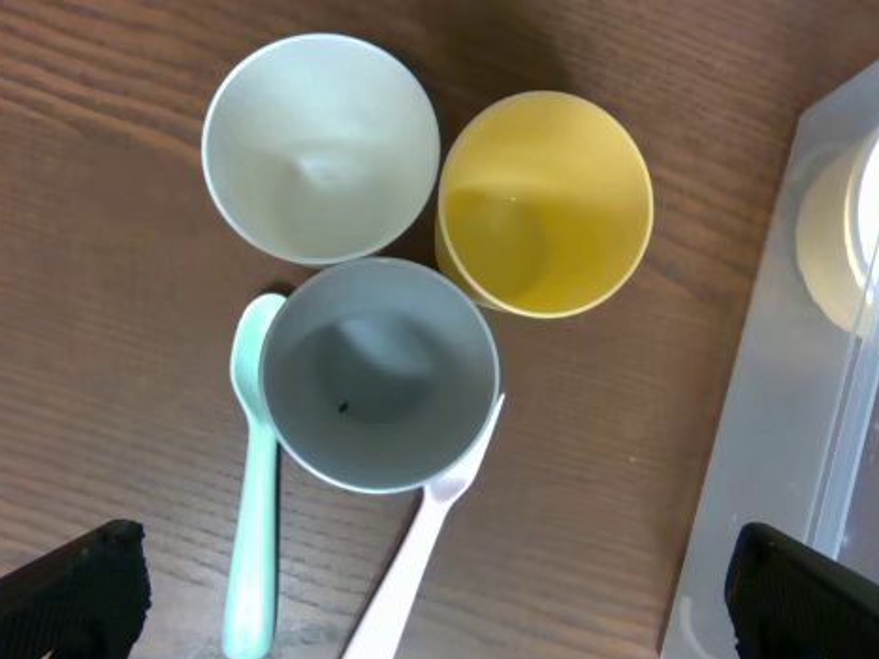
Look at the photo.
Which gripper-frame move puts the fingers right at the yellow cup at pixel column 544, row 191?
52 mm to the right, 11 mm up and 206 mm forward
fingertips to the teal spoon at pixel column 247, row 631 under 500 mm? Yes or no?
Yes
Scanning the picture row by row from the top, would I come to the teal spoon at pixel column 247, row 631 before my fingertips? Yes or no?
No
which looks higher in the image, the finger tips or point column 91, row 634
The finger tips
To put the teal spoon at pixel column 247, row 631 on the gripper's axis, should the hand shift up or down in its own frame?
Down
